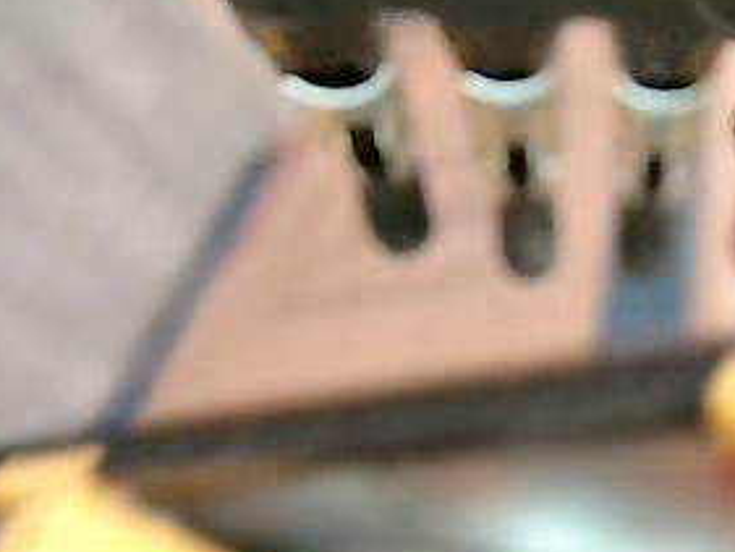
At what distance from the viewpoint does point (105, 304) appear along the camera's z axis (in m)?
0.822

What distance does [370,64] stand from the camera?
4.98 inches

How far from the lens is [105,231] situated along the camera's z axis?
0.844m

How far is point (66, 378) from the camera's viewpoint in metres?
0.770

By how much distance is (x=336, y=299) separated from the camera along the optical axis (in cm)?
68.7

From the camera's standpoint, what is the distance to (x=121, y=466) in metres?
0.511

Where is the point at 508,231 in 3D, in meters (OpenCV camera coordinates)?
(0.028, -0.009, 0.159)

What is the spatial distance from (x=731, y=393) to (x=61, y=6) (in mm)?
746

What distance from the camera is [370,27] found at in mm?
111

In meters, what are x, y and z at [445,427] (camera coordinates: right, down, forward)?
(0.038, 0.075, 0.395)

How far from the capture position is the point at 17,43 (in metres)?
0.821

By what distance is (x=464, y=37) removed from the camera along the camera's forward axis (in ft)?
0.353

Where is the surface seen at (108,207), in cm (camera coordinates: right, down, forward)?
(-23.5, -5.7, 85.3)
